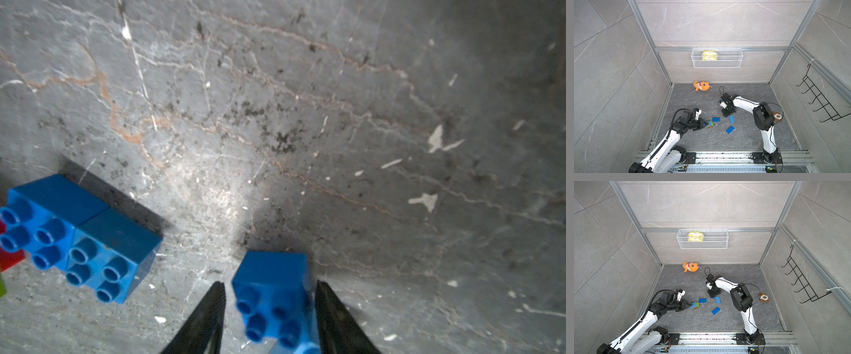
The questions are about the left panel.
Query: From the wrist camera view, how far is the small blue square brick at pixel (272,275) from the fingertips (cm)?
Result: ~1.3 centimetres.
